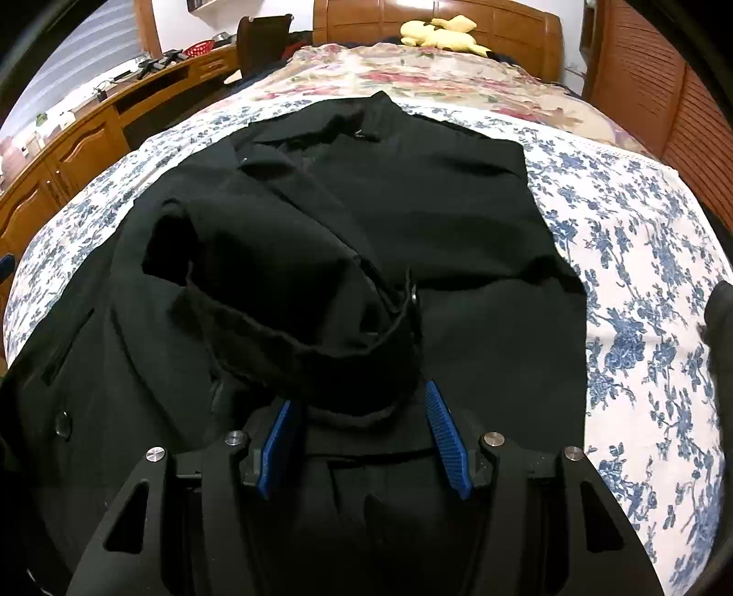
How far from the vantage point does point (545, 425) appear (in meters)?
0.116

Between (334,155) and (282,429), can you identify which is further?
(334,155)

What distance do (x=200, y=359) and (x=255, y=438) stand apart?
0.080m

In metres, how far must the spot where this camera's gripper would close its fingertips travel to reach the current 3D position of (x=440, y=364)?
0.038

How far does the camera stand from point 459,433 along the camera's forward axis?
0.274ft

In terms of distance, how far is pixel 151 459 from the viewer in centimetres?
6.3

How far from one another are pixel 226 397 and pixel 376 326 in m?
0.073

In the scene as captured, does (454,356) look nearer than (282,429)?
No

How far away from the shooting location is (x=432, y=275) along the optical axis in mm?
164

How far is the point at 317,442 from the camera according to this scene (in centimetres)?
11.2

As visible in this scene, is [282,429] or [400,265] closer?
[282,429]

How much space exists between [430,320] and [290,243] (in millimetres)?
79

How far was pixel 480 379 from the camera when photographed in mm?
133

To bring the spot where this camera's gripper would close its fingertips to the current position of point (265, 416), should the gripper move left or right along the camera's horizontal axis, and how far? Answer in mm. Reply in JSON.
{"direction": "left", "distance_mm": 35}

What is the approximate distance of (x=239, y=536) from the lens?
44 millimetres

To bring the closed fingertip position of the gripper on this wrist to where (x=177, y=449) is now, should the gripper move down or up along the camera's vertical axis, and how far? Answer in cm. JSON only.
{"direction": "down", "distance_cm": 2.6}

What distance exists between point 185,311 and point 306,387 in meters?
0.101

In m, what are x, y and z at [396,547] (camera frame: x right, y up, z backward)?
(0.011, -0.085, -0.084)

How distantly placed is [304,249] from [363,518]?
11.2 centimetres

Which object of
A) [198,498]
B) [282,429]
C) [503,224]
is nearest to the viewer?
[198,498]

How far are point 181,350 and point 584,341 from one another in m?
0.232

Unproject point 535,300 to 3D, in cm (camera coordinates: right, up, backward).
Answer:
(10.1, 0.9, -15.7)

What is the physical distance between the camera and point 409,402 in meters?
0.123

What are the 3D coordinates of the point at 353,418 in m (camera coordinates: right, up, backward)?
(-0.005, -0.043, -0.118)

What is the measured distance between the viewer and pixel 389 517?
0.305 ft

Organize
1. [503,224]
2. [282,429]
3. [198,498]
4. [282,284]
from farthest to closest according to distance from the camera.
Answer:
[503,224] > [282,284] > [282,429] > [198,498]

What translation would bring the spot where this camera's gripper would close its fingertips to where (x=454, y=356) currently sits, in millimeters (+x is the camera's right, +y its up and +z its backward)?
(42, 16, -11)
